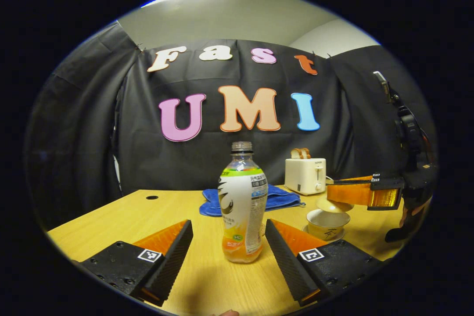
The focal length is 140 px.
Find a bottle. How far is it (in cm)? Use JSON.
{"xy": [242, 182], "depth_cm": 15.3}
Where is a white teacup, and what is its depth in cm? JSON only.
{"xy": [324, 231], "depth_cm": 17.1}
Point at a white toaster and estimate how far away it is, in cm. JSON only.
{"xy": [304, 171], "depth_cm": 49.1}
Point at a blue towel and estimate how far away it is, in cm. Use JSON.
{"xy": [281, 199], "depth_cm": 43.4}
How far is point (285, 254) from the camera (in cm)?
7.6
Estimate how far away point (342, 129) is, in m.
0.749
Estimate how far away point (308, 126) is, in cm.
74.2
